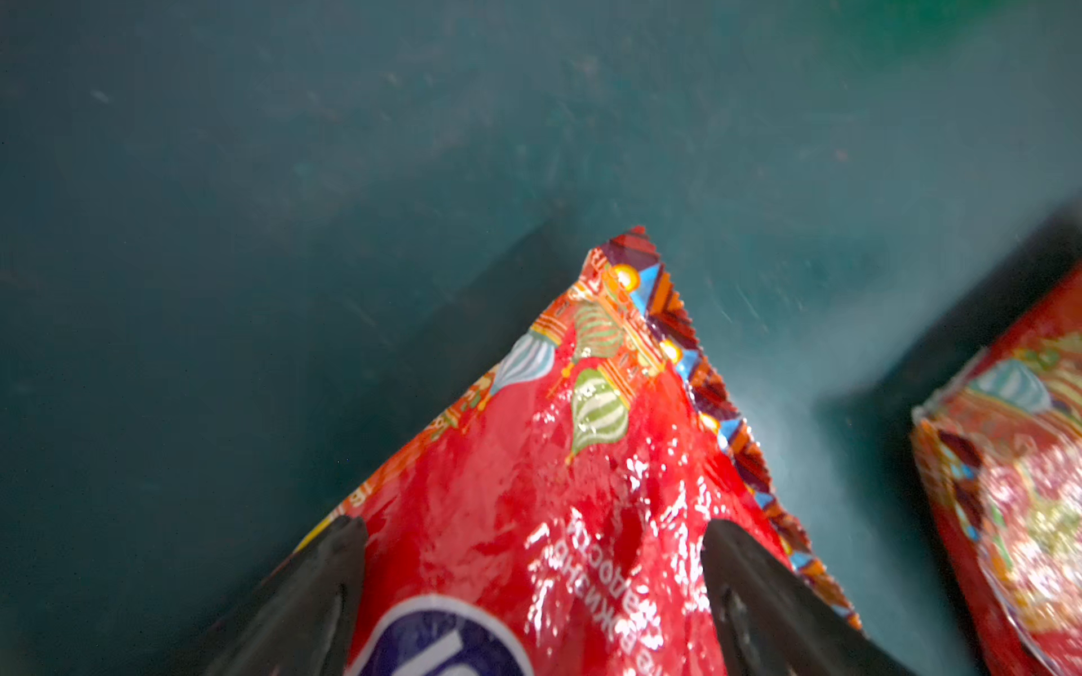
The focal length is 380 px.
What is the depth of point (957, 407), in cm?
15.5
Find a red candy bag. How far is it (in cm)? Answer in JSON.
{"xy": [539, 512], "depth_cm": 8.9}
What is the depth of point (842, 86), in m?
0.158
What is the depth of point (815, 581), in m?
0.139
